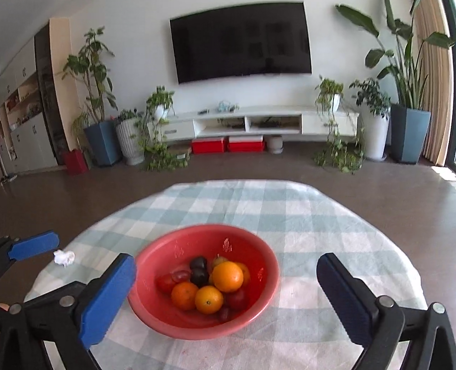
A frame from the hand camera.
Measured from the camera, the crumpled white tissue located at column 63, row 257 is 13.2 in away.
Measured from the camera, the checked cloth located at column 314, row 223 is 15.6 in away.
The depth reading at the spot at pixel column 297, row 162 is 73.0 in.
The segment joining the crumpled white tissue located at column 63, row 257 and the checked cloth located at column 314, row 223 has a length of 20.2 in.
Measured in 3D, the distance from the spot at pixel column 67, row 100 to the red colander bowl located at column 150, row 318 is 129.3 in.
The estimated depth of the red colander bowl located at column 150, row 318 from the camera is 7.5 in.
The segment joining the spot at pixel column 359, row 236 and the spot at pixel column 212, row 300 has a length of 11.3 in.
